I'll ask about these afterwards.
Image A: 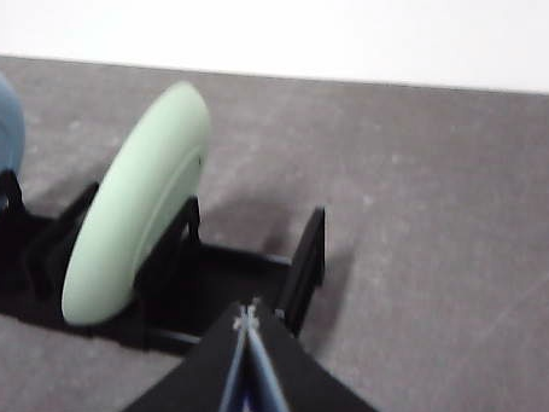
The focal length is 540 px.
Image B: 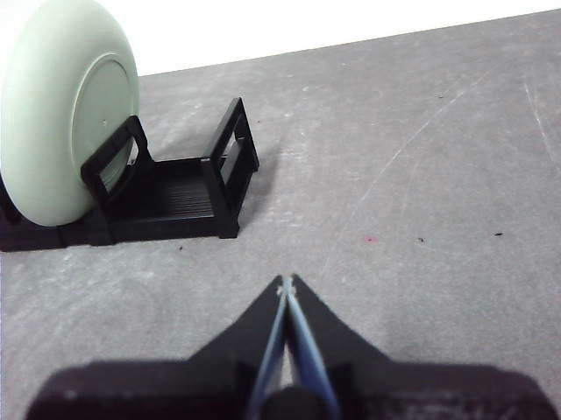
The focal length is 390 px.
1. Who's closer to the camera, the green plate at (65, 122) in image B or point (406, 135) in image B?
The green plate at (65, 122) in image B
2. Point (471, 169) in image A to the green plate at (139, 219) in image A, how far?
39.8 centimetres
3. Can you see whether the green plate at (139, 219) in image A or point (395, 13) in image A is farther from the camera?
Point (395, 13) in image A
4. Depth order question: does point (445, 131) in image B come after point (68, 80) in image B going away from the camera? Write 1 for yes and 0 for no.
1
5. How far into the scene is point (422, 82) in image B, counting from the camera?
51.5 centimetres
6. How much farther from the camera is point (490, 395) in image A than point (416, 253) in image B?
10.0 centimetres
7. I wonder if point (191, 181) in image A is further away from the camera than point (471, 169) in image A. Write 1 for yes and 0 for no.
0
